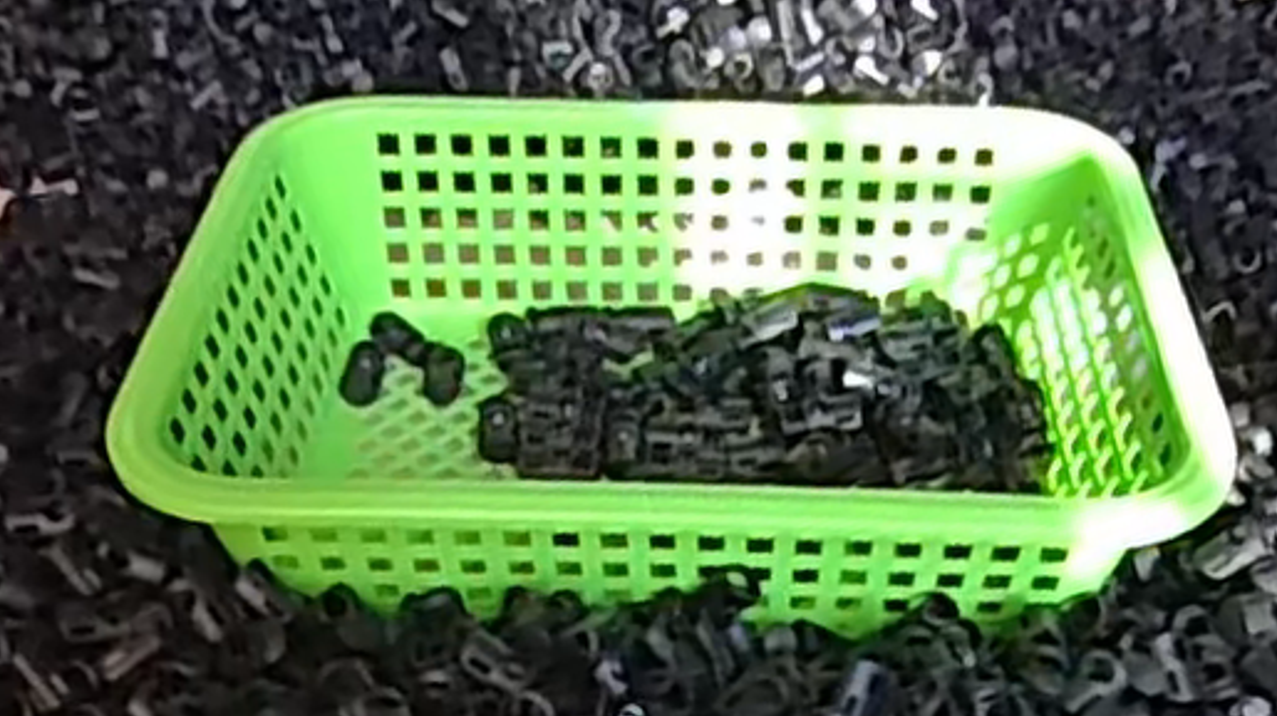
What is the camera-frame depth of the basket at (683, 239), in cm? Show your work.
Edges: (110, 408), (1235, 429)
Real span parallel to the image plane: about 35.3 cm
Apparent span = sqrt((1235 - 110)^2 + (429 - 408)^2) = 1125 px
Focal length: about 1570 px
Distance = focal length * real span / apparent span = 1570 * 35.3 / 1125 = 49.3 cm
